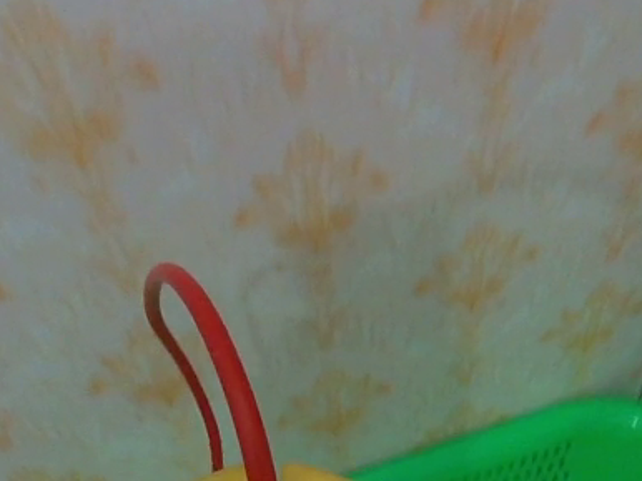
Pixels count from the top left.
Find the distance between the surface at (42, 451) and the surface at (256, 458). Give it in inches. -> ~9 in.
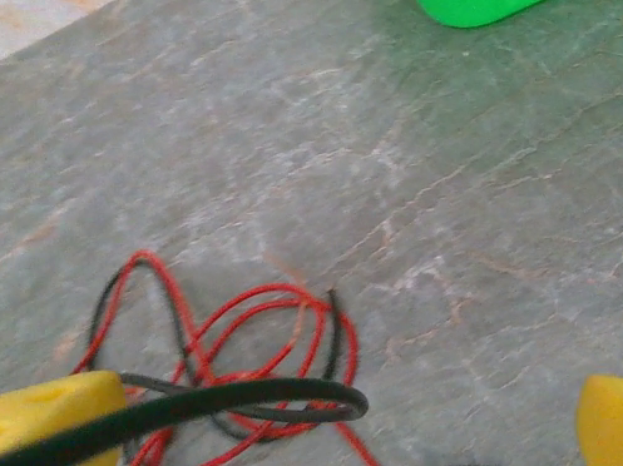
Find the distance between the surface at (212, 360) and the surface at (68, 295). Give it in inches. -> ~5 in.
